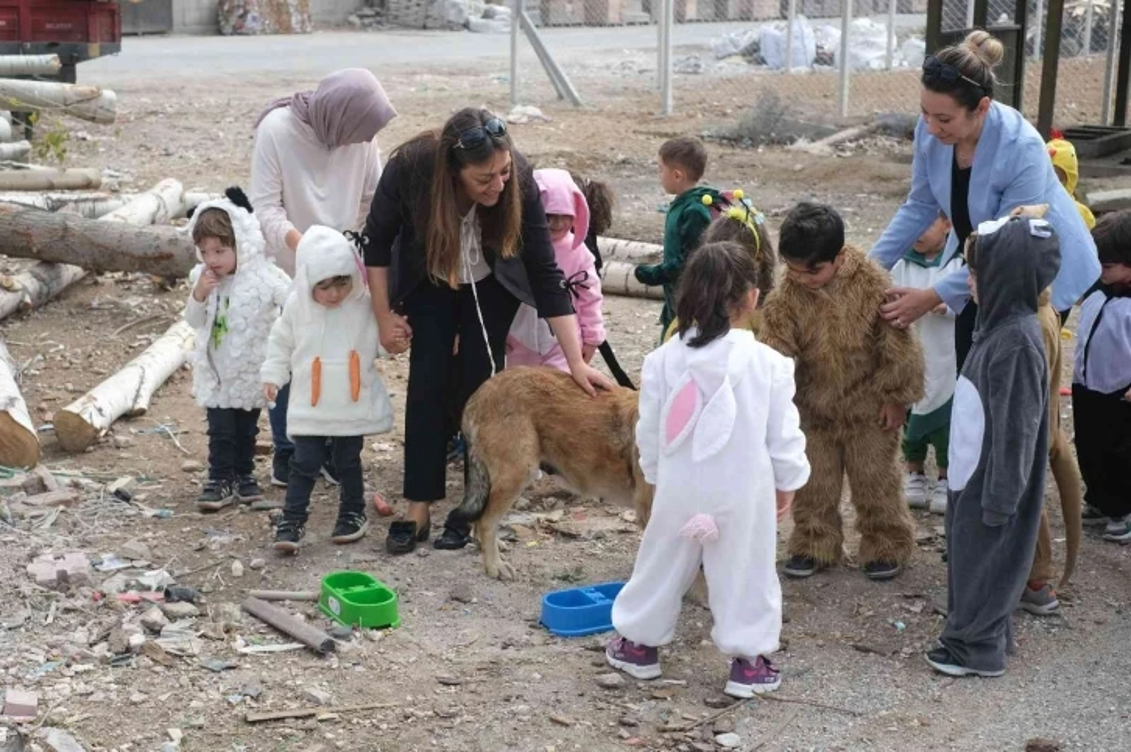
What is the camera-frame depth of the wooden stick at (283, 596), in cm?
585.5
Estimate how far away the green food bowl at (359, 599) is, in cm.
567.6
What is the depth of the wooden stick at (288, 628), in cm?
552.0
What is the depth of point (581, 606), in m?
5.652
